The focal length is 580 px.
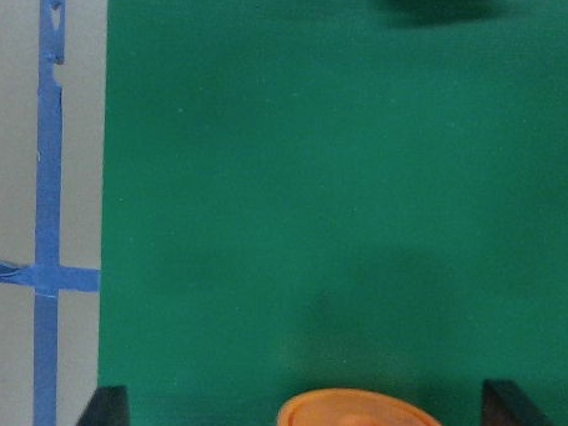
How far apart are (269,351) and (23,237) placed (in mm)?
127

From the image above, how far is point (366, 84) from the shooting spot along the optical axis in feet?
0.512

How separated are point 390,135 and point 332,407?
0.076 m

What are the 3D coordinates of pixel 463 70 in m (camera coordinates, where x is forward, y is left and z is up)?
(0.156, -0.048, 0.038)

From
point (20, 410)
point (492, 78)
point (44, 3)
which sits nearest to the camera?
point (492, 78)

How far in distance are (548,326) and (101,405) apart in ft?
0.403

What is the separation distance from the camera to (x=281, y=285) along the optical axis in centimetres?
16.6

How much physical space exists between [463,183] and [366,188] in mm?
27

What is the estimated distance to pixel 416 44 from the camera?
15.4 cm

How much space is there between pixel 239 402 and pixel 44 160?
0.128 metres

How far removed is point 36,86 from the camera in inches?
8.88

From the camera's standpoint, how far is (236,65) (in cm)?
15.4

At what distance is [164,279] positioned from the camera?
165 millimetres

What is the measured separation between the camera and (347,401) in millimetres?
166

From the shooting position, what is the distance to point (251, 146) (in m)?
0.158

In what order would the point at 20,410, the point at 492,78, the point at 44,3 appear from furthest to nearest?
the point at 20,410 → the point at 44,3 → the point at 492,78

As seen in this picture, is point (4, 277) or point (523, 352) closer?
point (523, 352)

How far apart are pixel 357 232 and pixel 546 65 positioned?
0.220 ft

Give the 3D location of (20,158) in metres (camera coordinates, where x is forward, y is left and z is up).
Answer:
(0.231, 0.107, 0.022)

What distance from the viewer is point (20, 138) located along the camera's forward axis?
0.229 meters

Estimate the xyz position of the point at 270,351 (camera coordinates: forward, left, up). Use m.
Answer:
(0.170, 0.004, -0.040)

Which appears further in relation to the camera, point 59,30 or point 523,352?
point 59,30
